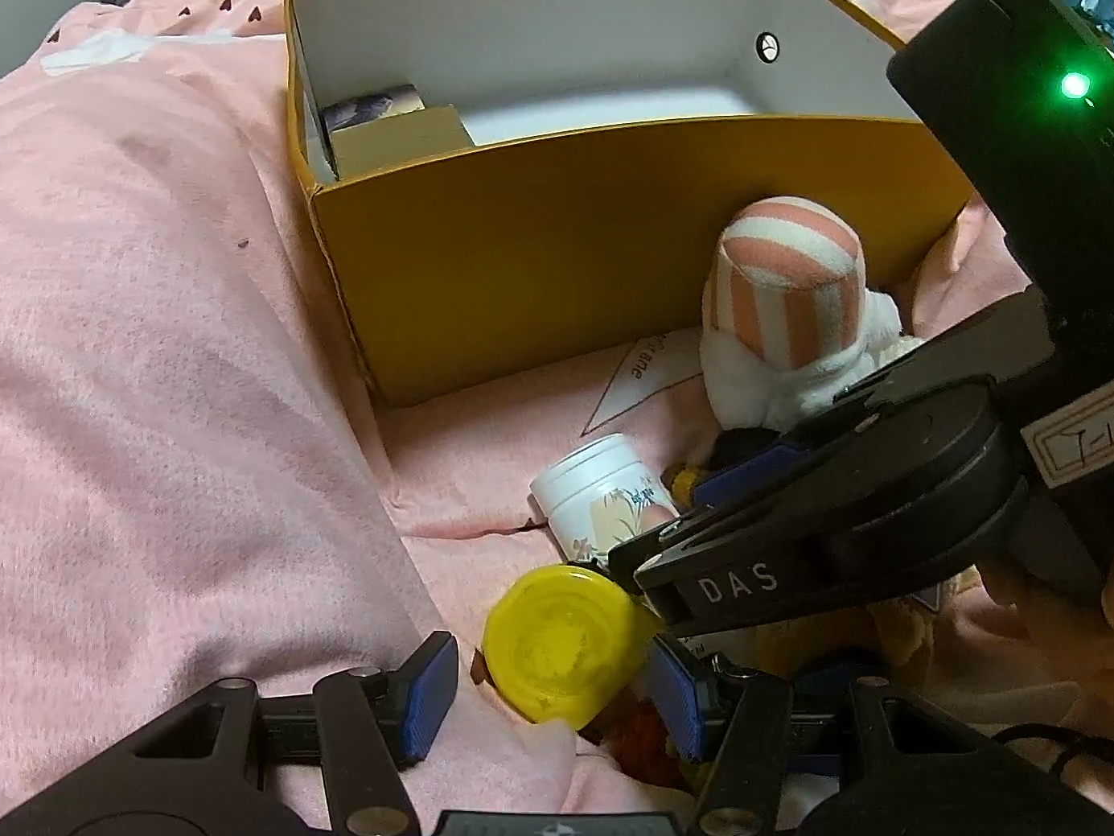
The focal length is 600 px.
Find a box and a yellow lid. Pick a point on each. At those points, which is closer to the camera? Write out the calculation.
Box: pixel (626, 107), depth ≈ 31.4 cm
Yellow lid: pixel (564, 637), depth ≈ 17.1 cm
Compare the depths: 17.1 < 31.4
Closer to the camera: yellow lid
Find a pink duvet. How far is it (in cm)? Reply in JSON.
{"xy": [162, 488], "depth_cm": 10.0}
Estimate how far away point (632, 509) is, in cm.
20.4
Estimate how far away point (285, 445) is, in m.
0.134
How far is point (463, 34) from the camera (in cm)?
25.9
